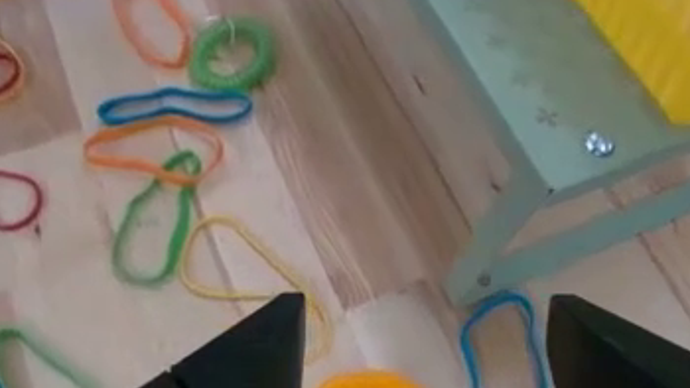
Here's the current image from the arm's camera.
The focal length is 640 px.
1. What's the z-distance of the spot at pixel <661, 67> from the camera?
7.2 inches
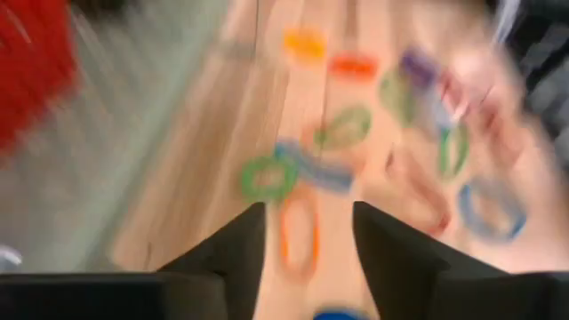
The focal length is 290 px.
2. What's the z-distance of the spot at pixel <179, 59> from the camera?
13.1 inches
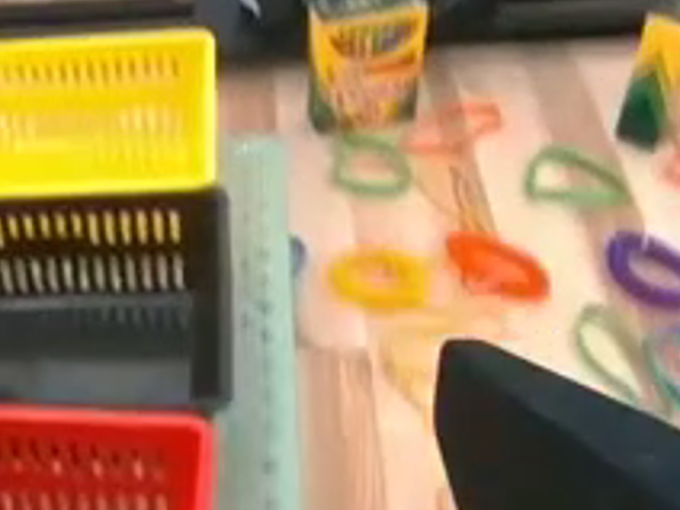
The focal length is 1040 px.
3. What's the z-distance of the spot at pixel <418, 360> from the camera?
24.3 inches
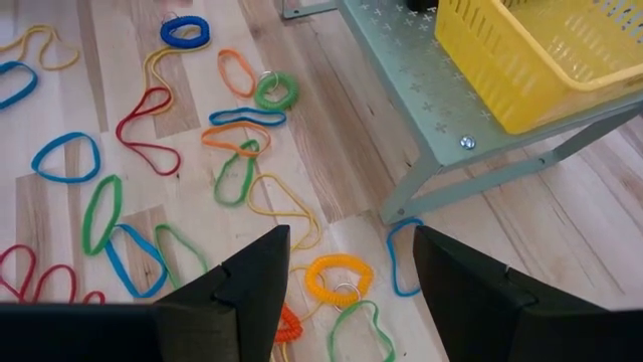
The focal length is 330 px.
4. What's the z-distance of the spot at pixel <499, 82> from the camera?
7.0 inches
